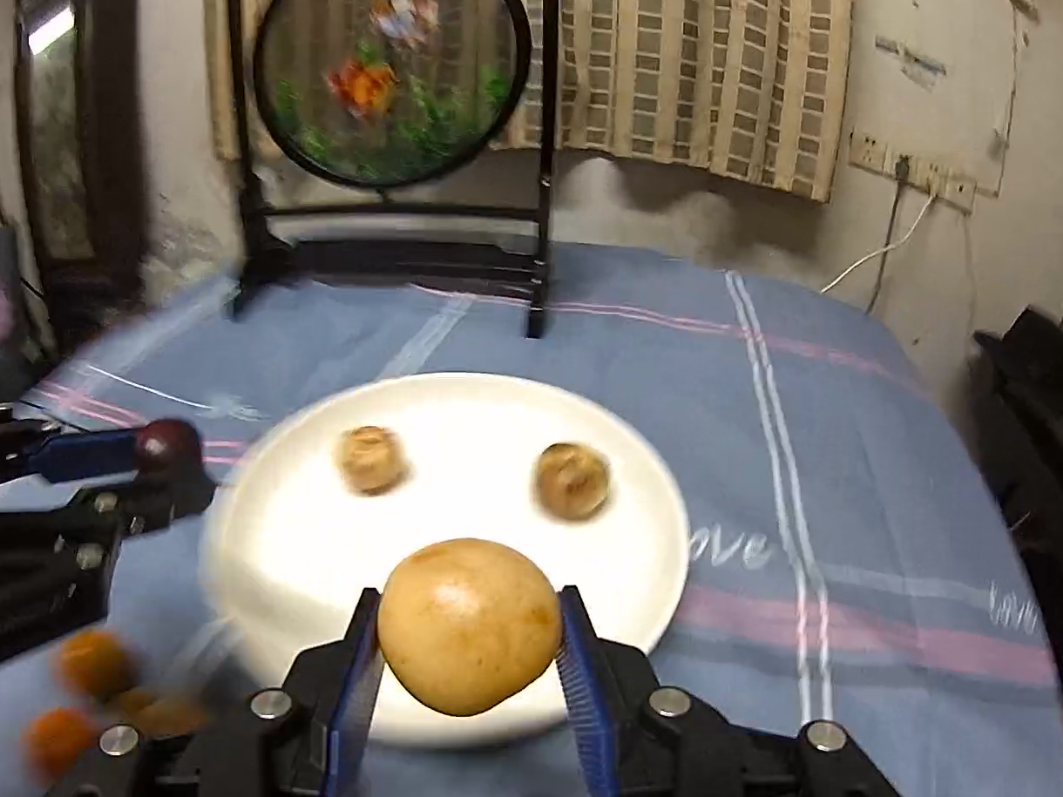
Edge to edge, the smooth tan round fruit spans 1.4 inches.
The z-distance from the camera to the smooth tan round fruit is 3.8 inches.
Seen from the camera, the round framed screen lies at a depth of 16.6 inches.
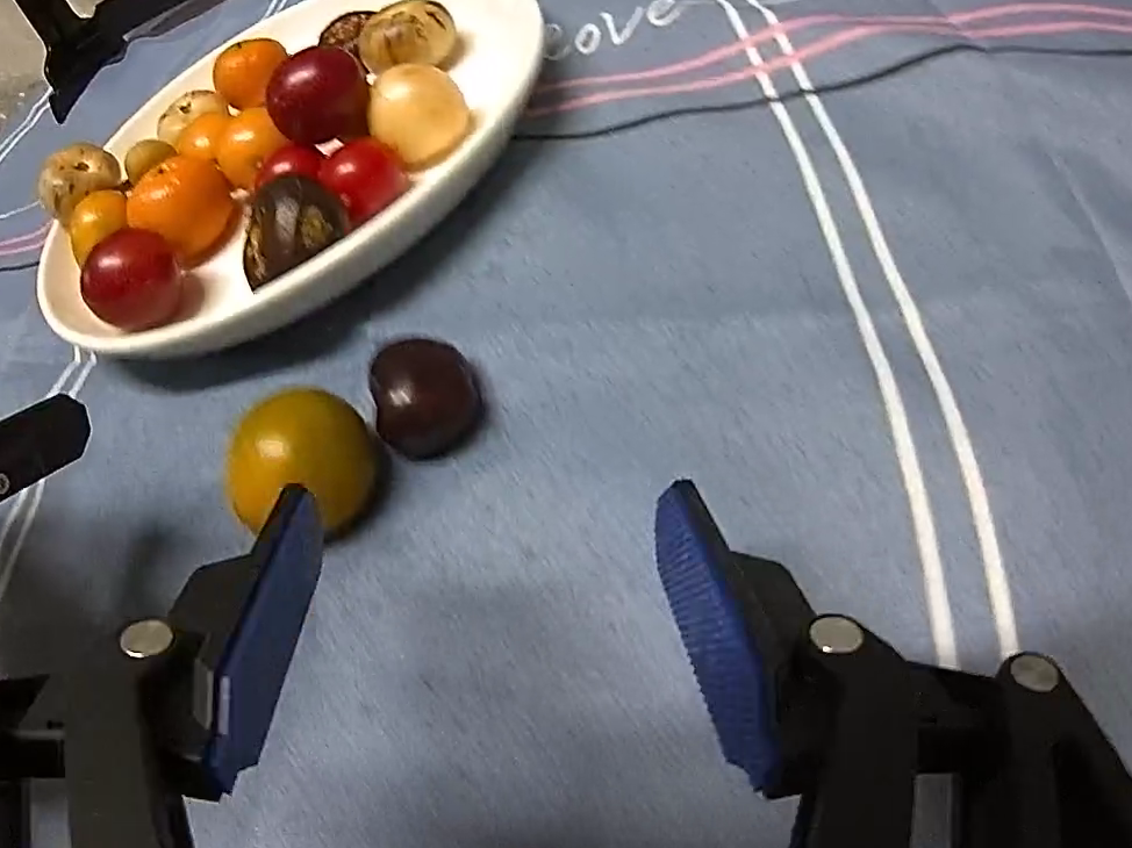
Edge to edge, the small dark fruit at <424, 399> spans 1.1 inches.
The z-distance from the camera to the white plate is 11.7 inches.
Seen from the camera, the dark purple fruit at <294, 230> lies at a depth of 8.6 inches.
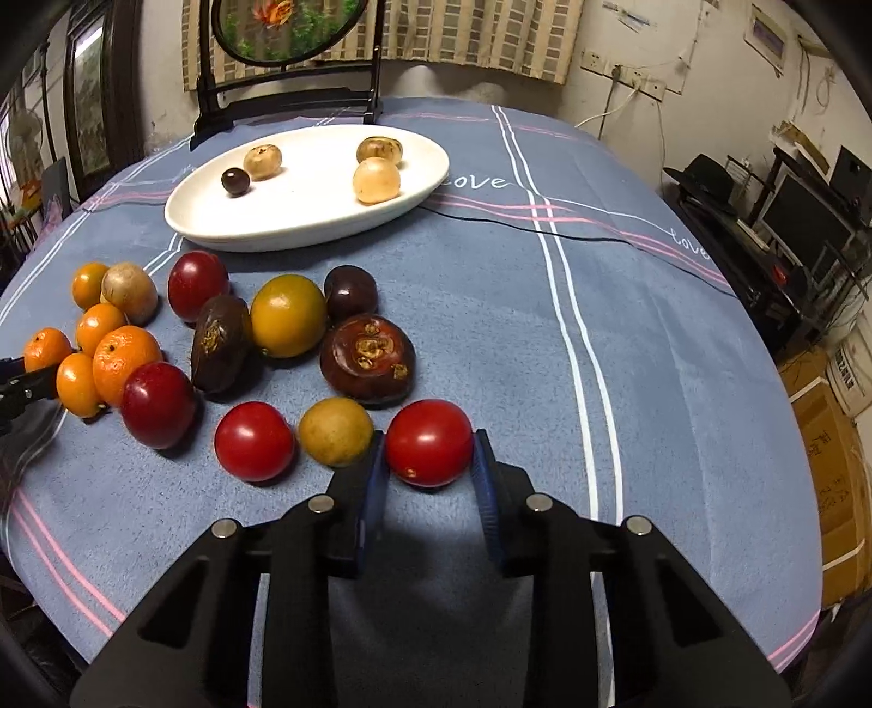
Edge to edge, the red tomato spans 1.2 inches.
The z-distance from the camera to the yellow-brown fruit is 4.4 inches.
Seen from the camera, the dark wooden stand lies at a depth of 17.1 inches.
